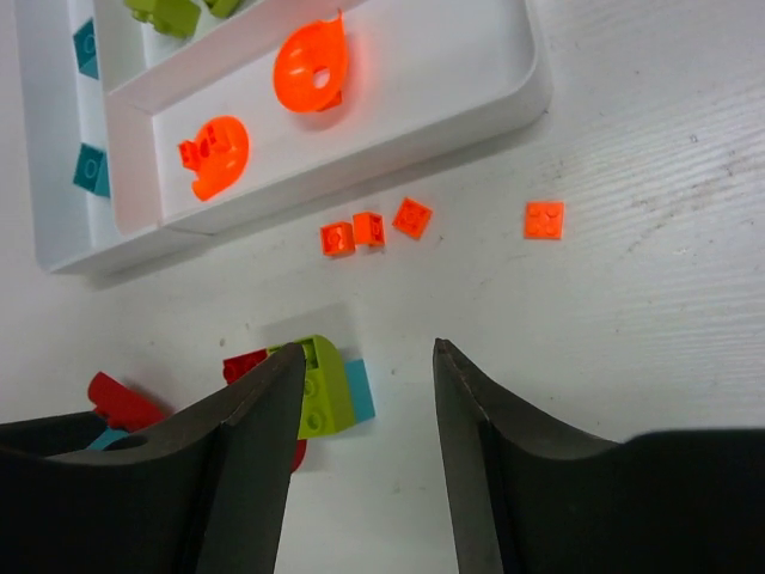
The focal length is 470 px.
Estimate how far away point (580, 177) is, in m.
0.206
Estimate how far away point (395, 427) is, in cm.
24.6
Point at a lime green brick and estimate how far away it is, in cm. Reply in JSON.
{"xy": [328, 405], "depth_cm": 21.9}
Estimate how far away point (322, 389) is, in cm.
22.1
